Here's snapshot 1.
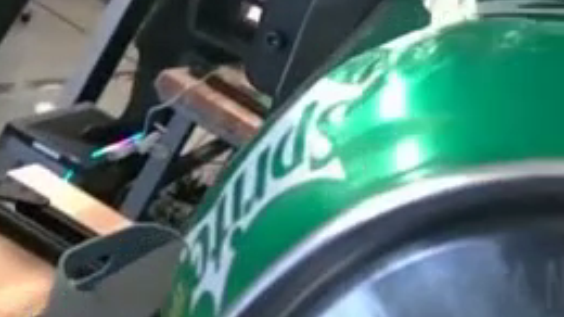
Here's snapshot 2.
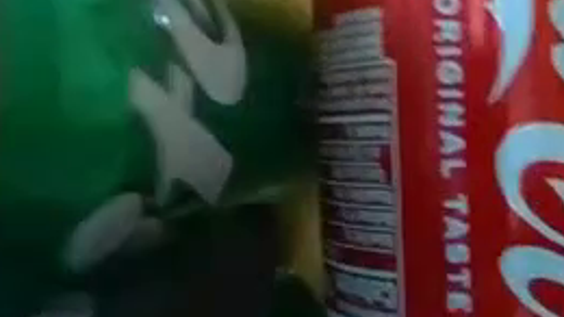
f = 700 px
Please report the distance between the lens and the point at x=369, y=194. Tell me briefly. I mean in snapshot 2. 108 mm, roughly.
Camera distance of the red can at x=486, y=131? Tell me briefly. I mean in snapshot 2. 99 mm, roughly.
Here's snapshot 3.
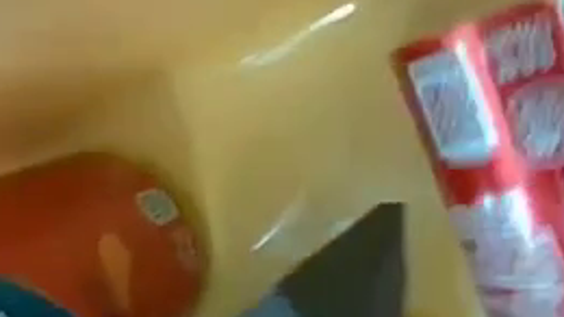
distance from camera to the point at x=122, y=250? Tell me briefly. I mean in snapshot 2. About 88 mm.
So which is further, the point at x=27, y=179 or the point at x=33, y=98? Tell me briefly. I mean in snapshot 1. I'd go with the point at x=33, y=98.
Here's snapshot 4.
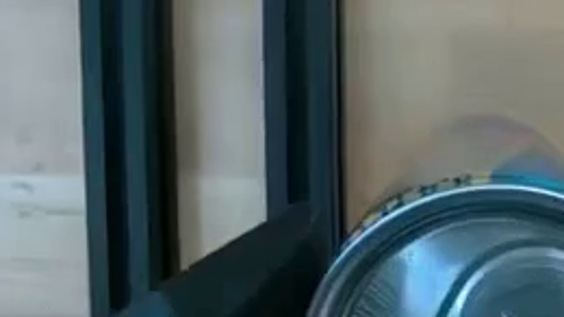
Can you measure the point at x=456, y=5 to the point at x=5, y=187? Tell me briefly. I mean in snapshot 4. approx 156 mm
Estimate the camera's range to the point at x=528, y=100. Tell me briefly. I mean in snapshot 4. The camera is 208 mm from the point at x=528, y=100.
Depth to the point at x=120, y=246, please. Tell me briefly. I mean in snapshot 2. About 87 mm.
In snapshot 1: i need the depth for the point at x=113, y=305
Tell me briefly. It's roughly 77 mm from the lens.
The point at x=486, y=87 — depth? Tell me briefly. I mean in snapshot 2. It's roughly 98 mm from the lens.
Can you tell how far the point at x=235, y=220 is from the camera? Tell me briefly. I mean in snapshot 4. 231 mm, roughly.
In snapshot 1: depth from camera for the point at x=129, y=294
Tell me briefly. It's about 79 mm away.
